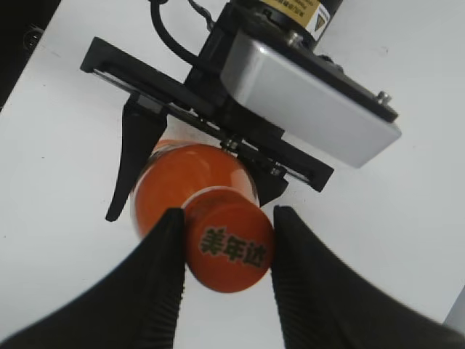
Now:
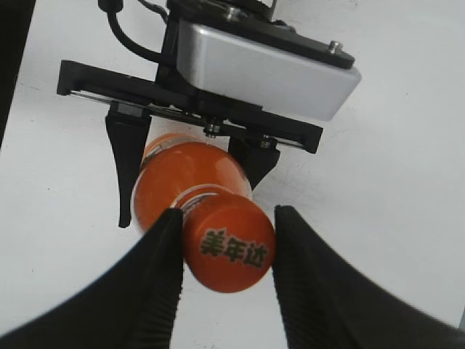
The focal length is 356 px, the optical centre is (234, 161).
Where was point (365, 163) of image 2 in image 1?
[363, 213]
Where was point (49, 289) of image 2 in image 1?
[12, 264]
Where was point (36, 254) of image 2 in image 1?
[9, 225]
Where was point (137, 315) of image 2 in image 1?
on the gripper
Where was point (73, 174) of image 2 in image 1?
[71, 152]
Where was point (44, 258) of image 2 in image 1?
[16, 231]
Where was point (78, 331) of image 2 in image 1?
on the gripper
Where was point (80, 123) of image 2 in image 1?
[92, 102]
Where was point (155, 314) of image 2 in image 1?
on the gripper
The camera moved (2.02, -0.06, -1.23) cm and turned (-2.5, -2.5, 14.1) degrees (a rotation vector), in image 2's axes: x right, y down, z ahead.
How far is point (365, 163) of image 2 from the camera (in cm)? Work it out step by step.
Same point in image 1: (363, 213)
Lens distortion: small
Without the rotation = (363, 213) rotated by (2.5, 2.5, -14.1) degrees = (387, 163)
Disparity in x = 387 - 365 = 22 px
Pixels from centre = 387 - 234 = 153 px
Depth = (focal length * move right - pixels from centre * move ahead) / disparity = (356 * 2.02 - 153 * (-1.23)) / 22 = (719.12 - (-188.19)) / 22 = 907.31 / 22 = 41.2 cm
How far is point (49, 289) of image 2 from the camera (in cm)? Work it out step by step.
Same point in image 1: (12, 264)
Lens distortion: small
Without the rotation = (12, 264) rotated by (2.5, 2.5, -14.1) degrees = (64, 292)
Disparity in x = 64 - 49 = 15 px
Pixels from centre = 64 - 234 = -170 px
Depth = (focal length * move right - pixels from centre * move ahead) / disparity = (356 * 2.02 - (-170) * (-1.23)) / 15 = (719.12 - 209.1) / 15 = 510.02 / 15 = 34.0 cm
